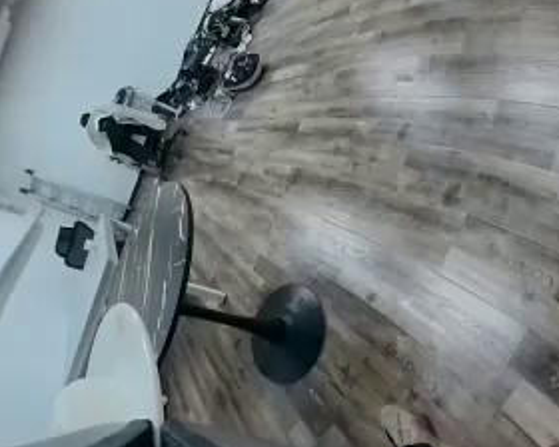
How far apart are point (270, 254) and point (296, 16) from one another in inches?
72.02

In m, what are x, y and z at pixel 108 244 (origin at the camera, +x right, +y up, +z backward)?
(-0.904, -0.098, -1.444)

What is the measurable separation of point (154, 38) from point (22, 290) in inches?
162.69

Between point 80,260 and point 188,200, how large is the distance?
2.381 meters

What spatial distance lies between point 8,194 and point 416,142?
501.7cm

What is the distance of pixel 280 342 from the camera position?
4.157 feet

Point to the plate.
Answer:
(122, 398)

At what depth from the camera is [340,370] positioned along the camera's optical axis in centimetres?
104.9

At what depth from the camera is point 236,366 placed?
1435mm

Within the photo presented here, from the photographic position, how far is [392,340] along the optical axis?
969 millimetres

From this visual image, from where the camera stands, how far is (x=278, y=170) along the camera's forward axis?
178.1 centimetres

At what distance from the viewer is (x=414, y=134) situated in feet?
3.890

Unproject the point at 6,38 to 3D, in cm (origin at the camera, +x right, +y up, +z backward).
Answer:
(-358.9, 297.5, -292.0)

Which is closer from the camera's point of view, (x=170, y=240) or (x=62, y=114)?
(x=170, y=240)

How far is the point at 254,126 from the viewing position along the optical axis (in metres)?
2.175

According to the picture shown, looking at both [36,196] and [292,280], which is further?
[36,196]

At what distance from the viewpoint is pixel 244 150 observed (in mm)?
2177

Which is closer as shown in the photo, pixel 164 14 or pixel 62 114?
pixel 62 114
